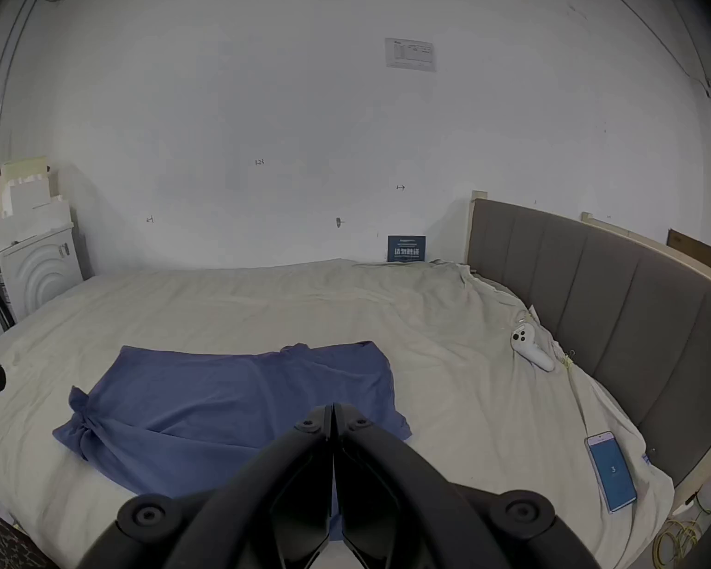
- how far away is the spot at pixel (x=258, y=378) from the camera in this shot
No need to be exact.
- 448 mm.
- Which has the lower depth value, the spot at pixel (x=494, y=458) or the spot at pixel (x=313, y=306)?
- The spot at pixel (x=494, y=458).
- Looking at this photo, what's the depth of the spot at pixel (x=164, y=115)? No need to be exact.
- 860 mm.
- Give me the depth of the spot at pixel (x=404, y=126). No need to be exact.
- 992 mm.
